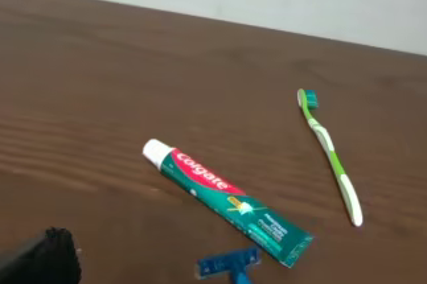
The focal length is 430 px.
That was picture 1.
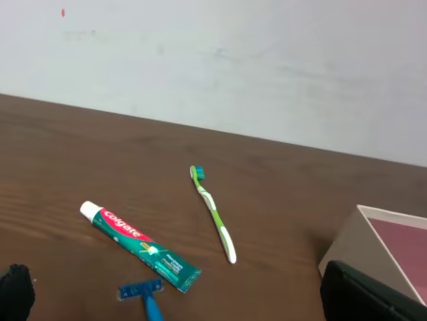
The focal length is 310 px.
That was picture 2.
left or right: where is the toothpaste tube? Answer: left
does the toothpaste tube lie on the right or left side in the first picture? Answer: right
